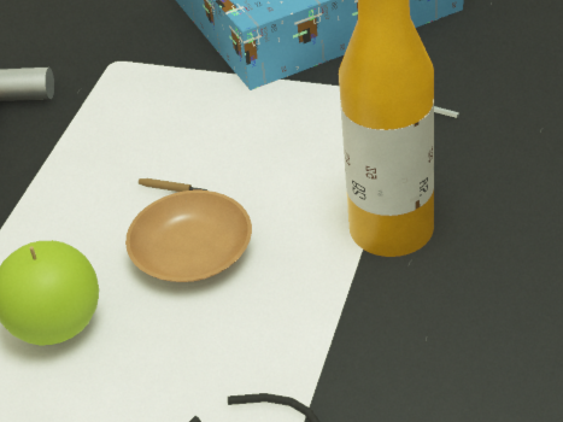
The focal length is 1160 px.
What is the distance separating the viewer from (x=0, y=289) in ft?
2.44

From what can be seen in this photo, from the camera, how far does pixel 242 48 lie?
930mm

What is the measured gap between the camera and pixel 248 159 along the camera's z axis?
895mm

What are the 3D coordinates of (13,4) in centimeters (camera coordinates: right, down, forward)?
(-25.2, -19.5, 108.5)

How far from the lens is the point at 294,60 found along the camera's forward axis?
958 millimetres

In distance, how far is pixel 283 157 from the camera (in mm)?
893

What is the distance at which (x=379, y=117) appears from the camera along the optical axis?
723 millimetres

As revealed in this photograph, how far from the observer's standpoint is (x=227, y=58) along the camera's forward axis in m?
0.98

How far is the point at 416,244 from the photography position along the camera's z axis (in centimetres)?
80.6

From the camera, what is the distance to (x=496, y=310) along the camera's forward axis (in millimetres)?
767
